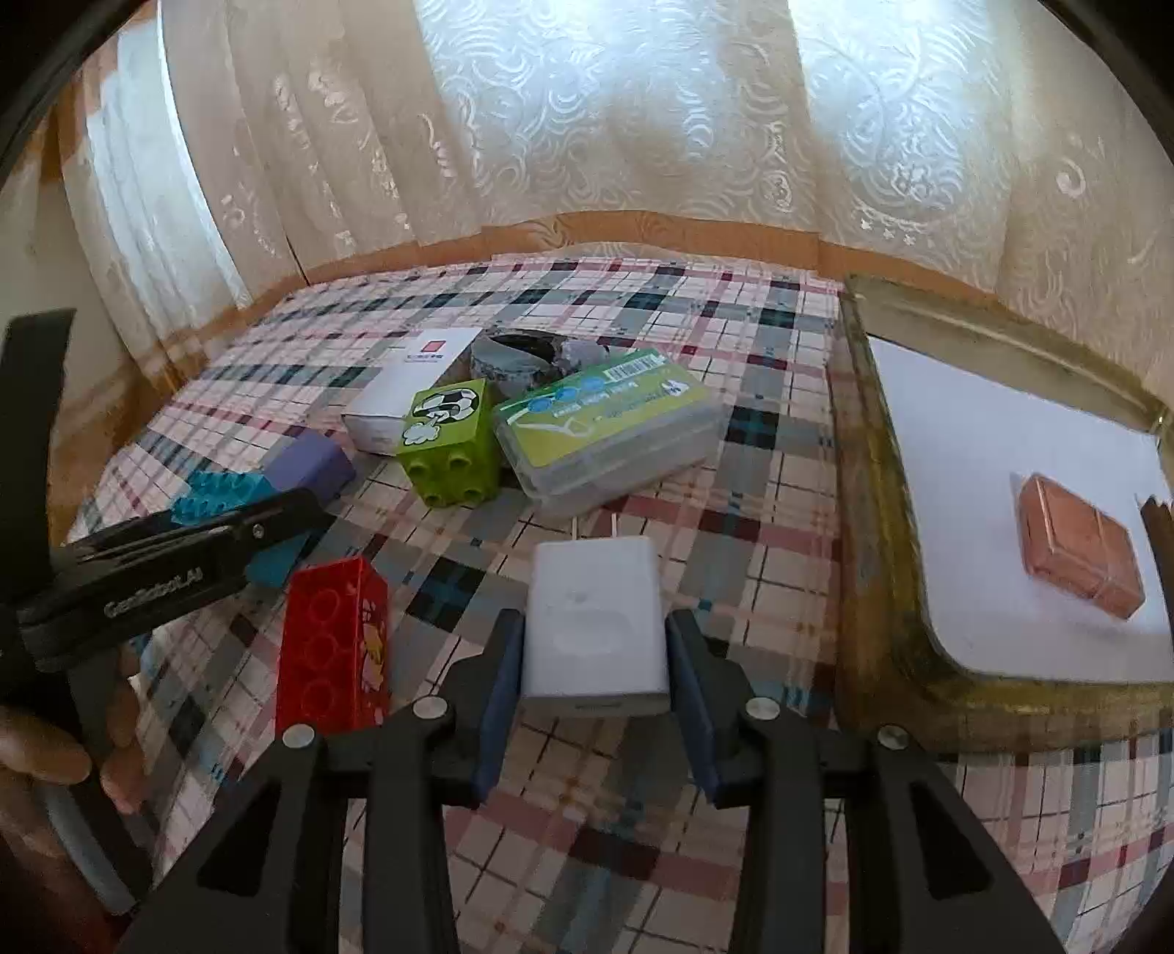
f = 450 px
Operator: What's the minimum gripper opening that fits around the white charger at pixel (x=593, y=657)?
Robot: 0.034 m.
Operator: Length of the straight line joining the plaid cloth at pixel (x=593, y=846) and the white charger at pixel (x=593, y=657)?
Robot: 0.051 m.
